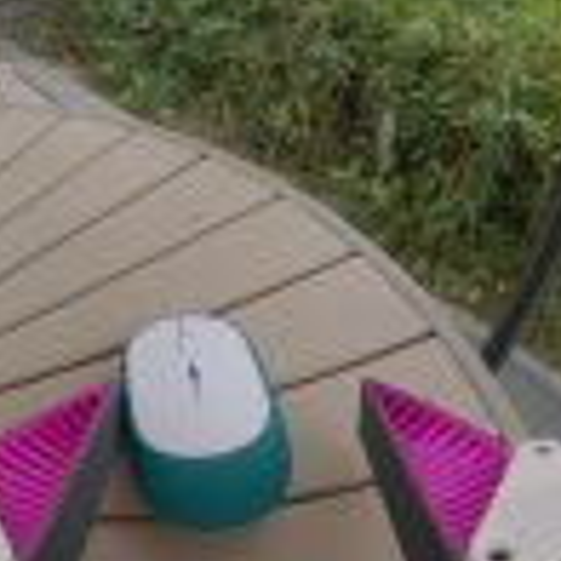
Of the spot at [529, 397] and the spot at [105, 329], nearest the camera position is the spot at [105, 329].
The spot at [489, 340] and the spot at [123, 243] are 0.672 m apart.
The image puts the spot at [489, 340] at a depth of 0.776 m.
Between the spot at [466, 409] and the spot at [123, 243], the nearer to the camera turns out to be the spot at [466, 409].
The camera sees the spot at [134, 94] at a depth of 1.946 m.
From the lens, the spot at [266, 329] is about 0.248 m away.
